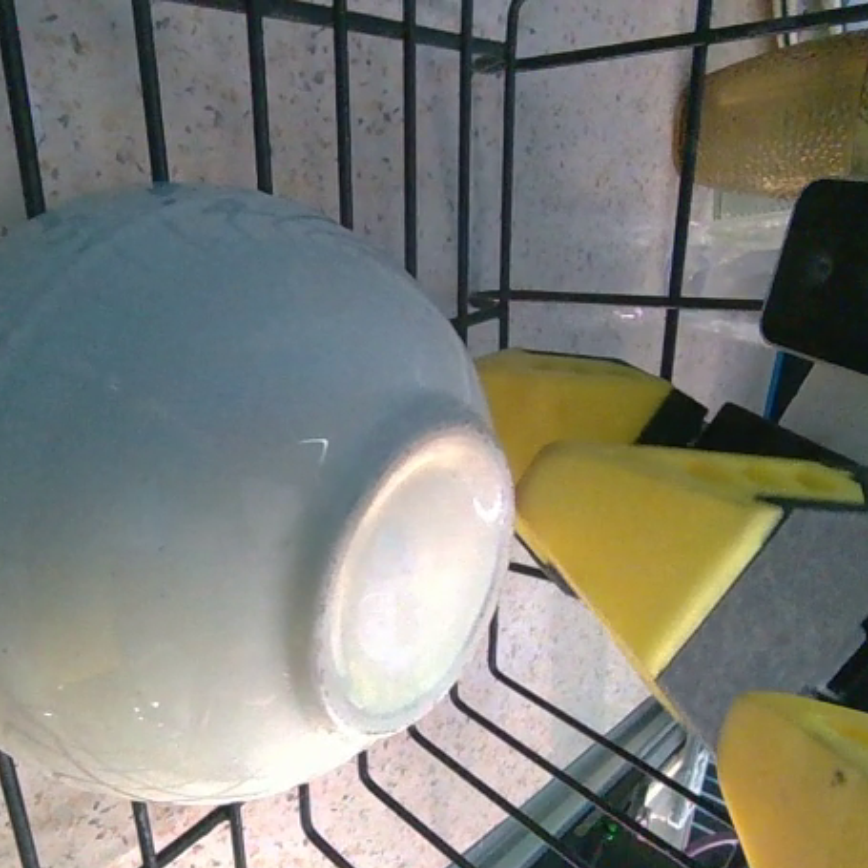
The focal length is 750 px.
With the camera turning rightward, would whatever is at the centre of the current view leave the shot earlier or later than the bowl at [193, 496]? later
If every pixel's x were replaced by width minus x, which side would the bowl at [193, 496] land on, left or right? right
